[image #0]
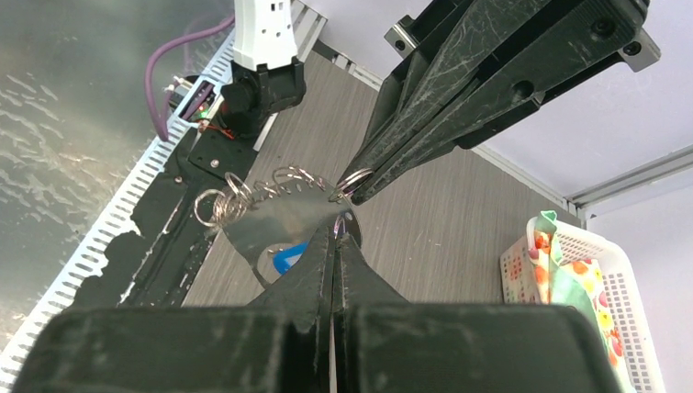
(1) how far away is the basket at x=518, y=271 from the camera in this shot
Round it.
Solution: 66 cm.
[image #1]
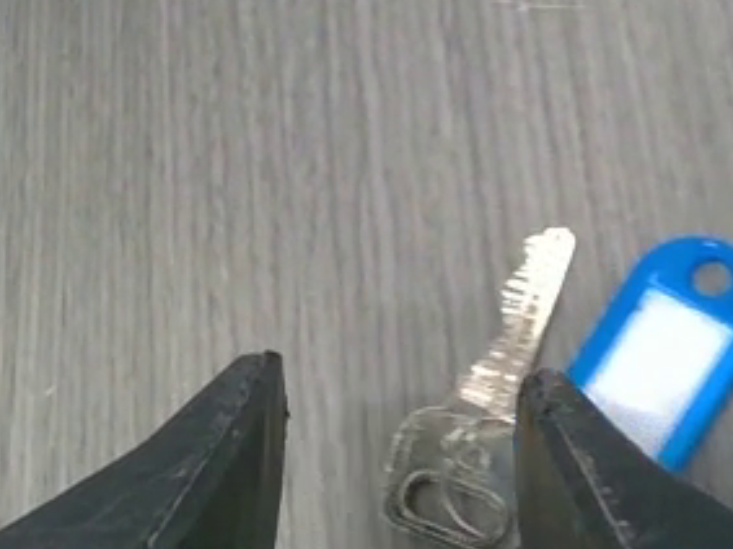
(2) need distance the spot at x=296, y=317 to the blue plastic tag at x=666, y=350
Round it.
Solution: 6 cm.
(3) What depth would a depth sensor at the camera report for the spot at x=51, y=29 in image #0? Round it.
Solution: 51 cm.
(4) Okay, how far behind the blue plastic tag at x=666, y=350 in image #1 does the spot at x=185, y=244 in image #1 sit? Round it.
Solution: 4 cm.
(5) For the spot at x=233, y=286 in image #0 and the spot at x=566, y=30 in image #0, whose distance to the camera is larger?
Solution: The spot at x=233, y=286 in image #0.
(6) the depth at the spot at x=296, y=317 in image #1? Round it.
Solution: 19 cm.
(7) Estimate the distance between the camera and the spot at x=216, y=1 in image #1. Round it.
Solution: 21 cm.
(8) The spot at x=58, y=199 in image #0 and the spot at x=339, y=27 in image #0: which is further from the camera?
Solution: The spot at x=339, y=27 in image #0.
